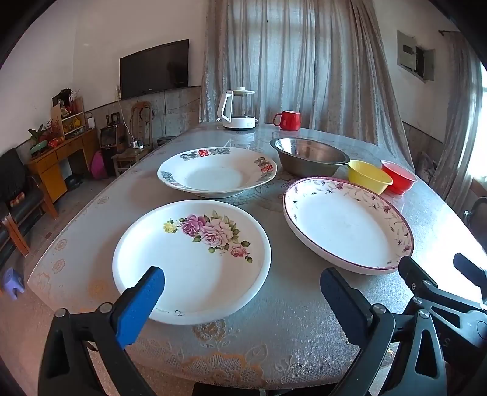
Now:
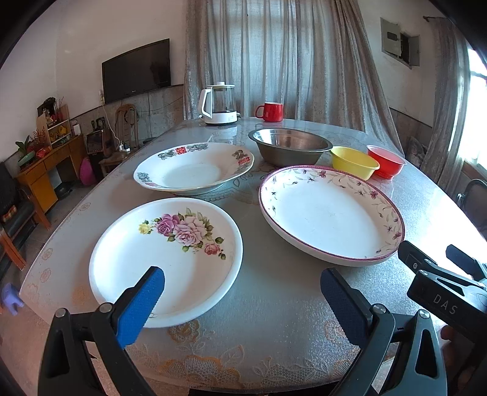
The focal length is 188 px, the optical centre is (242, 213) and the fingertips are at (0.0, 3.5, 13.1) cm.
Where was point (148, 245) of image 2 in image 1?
[173, 244]
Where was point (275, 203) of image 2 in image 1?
[297, 211]
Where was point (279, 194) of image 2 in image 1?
[300, 203]
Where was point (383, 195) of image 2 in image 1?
[395, 209]
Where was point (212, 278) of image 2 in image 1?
[240, 279]
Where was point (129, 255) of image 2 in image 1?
[152, 252]
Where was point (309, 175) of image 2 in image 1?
[327, 187]
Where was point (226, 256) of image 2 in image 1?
[253, 259]
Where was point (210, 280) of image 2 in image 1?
[237, 281]
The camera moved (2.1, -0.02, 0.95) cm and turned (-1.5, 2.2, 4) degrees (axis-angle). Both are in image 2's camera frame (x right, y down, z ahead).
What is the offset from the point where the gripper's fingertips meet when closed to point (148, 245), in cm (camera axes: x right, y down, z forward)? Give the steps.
Same point in image 1: (173, 244)
Lens distortion: too large to triangulate
Depth by eye ≈ 18.3 cm
Right of the camera ≈ -10.1 cm
Down from the camera ≈ 3.5 cm
From the fingertips = (right, down, depth) - fingertips = (-10.1, 3.5, 18.3) - (0.0, 3.5, 13.1) = (-10.1, 0.0, 5.2) cm
Would the fingertips close on that exact spot? no
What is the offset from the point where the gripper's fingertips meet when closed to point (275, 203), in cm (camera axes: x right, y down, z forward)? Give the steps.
Same point in image 1: (297, 211)
Lens distortion: too large to triangulate
Depth by eye ≈ 24.2 cm
Right of the camera ≈ 4.4 cm
Down from the camera ≈ -1.2 cm
From the fingertips = (right, down, depth) - fingertips = (4.4, -1.2, 24.2) - (0.0, 3.5, 13.1) = (4.4, -4.7, 11.1) cm
Would the fingertips close on that exact spot? no
